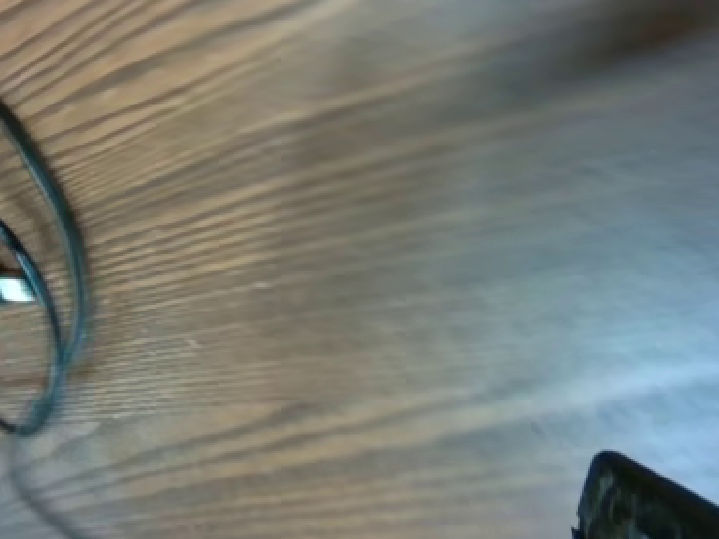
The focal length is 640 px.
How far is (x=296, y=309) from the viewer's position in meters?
0.203

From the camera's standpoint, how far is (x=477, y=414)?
0.654ft

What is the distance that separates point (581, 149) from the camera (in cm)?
15.2

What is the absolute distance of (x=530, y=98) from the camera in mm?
150

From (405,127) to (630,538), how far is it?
0.105 m

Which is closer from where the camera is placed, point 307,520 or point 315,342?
point 315,342

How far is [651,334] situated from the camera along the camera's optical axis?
6.66 inches

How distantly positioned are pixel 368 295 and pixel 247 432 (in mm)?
85

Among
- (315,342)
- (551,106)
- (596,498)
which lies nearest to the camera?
(596,498)

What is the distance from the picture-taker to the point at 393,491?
22.8 centimetres

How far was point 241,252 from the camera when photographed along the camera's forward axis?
0.199 metres

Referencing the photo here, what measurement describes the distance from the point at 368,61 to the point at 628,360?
10.2 cm

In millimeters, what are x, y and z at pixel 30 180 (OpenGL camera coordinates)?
(-119, 32, -215)

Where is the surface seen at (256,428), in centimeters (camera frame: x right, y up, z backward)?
(-3.9, -6.0, -23.7)

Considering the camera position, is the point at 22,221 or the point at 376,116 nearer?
the point at 376,116

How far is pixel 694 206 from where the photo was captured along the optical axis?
151 millimetres

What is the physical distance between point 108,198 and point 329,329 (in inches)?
3.42

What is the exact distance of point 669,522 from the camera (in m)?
0.082

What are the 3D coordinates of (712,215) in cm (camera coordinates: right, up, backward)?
(7.7, 1.2, -15.1)

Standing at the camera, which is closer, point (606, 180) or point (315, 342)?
point (606, 180)

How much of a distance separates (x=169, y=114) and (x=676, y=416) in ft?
0.534

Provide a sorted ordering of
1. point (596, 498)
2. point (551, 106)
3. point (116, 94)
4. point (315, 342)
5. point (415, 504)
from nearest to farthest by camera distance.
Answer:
point (596, 498), point (551, 106), point (116, 94), point (315, 342), point (415, 504)
